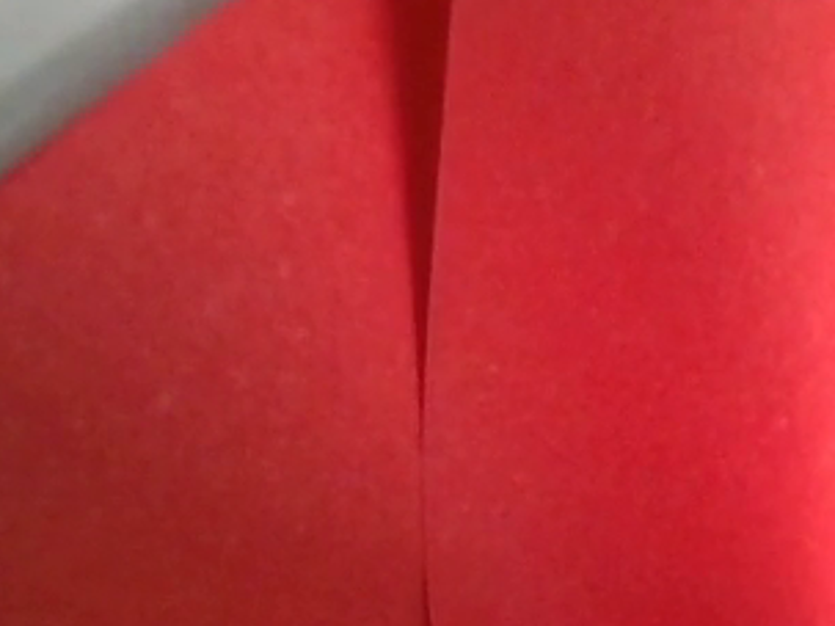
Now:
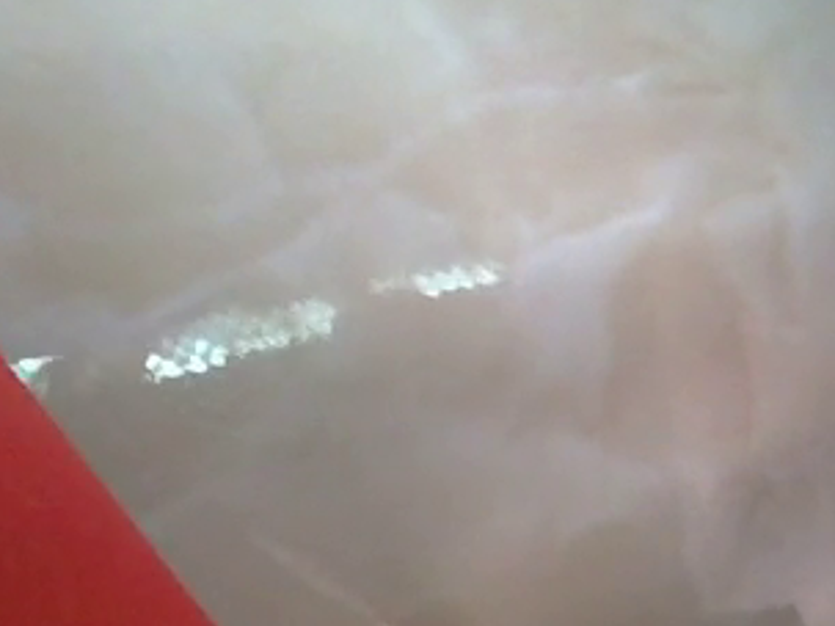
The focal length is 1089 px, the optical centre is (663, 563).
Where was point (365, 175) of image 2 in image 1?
out of view
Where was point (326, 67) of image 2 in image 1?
out of view
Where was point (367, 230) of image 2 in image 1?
out of view
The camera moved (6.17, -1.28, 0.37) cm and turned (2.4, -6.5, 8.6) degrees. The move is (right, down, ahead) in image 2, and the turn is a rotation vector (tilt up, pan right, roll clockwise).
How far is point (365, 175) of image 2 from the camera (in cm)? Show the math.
In image 1: out of view, so can't triangulate
Depth by eye ≈ 9.0 cm
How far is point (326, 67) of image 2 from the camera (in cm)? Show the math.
In image 1: out of view, so can't triangulate
Depth by eye ≈ 8.6 cm
